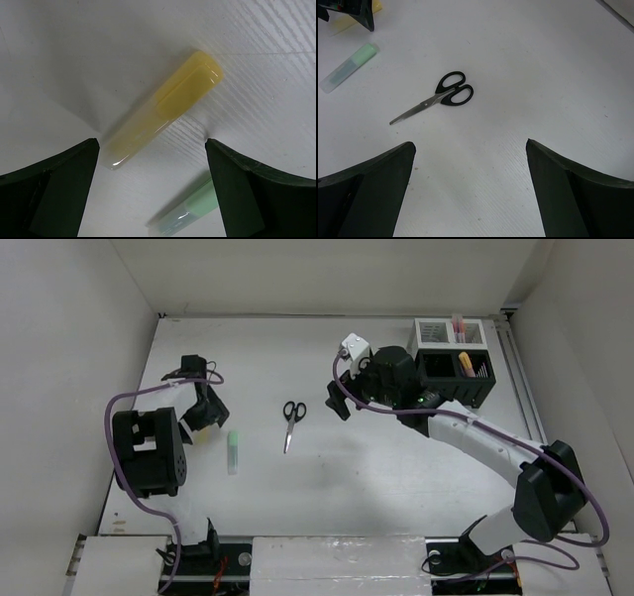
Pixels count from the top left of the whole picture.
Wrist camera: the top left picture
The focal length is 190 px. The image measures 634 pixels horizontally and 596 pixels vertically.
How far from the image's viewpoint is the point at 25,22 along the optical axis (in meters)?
0.114

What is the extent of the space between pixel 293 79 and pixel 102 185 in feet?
0.593

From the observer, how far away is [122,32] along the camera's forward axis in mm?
113

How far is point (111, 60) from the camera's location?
0.122m

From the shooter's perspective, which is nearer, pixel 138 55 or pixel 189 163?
pixel 138 55

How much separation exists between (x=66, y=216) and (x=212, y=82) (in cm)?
10.8

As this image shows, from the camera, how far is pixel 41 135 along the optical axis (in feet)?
0.527

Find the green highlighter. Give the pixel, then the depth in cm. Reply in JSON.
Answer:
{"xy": [190, 209], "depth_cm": 17.7}

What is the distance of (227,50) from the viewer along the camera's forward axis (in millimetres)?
114

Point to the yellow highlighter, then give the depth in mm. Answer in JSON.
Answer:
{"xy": [163, 108], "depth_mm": 125}

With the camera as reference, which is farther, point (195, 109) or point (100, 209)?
point (100, 209)

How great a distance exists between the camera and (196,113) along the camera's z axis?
13.8 centimetres

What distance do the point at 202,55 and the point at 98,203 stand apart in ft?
0.598

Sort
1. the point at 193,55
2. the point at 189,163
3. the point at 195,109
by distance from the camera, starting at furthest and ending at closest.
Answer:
the point at 189,163 > the point at 195,109 > the point at 193,55

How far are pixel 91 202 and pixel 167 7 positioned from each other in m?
0.198

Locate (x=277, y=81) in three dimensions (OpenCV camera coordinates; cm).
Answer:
(7.4, -2.5, 12.1)

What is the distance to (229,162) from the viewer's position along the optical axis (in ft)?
0.329

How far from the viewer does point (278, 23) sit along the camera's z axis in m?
0.103

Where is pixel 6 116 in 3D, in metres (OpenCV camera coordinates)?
(-0.123, -0.004, 0.153)
